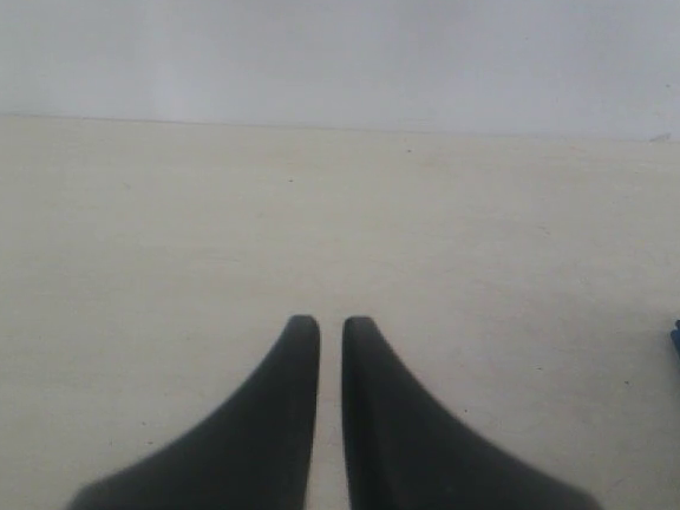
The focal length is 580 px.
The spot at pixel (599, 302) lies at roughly 41.8 cm from the camera.
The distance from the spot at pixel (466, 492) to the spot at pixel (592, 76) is 62.1 cm.
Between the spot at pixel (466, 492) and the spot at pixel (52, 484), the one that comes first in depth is the spot at pixel (466, 492).
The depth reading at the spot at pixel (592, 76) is 59.0 cm.
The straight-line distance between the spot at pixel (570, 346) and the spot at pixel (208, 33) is 44.2 cm.
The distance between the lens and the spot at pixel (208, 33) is 57.5 cm.
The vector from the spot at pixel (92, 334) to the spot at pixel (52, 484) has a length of 10.6 cm.
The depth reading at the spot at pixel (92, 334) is 37.9 cm.
